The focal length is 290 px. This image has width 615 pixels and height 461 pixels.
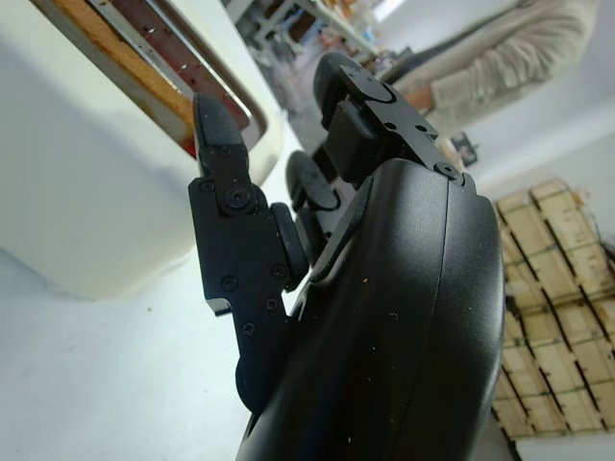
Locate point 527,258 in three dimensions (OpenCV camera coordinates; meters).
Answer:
(1.885, 0.274, 2.349)

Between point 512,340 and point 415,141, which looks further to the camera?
point 512,340

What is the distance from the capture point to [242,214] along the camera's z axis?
0.261 feet

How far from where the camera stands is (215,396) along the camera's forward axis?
0.234 metres

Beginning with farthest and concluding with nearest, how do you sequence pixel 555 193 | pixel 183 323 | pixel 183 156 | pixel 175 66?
pixel 555 193 > pixel 183 323 > pixel 175 66 > pixel 183 156

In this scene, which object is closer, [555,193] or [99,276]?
[99,276]

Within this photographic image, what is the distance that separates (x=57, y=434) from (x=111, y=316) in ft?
0.231

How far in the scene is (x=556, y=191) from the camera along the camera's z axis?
88.30 inches

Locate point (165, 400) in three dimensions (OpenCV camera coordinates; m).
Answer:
(-0.094, 0.125, 0.205)

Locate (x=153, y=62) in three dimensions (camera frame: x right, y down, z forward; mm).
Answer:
(-67, -75, 133)

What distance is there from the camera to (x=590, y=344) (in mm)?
2152

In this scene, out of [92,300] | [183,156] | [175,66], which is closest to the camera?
[183,156]

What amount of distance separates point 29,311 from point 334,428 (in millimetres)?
208

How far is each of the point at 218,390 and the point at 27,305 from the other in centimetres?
14.7

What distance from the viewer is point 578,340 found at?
7.192ft

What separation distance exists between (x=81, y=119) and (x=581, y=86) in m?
3.910

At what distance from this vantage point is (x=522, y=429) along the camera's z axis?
8.063 ft

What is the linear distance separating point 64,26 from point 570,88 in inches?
153.12

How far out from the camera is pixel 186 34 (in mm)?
161

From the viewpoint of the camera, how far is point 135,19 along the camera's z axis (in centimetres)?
14.7

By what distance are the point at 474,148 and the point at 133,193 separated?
3.682 meters

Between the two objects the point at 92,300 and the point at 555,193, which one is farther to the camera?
the point at 555,193

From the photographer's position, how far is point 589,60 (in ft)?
8.326
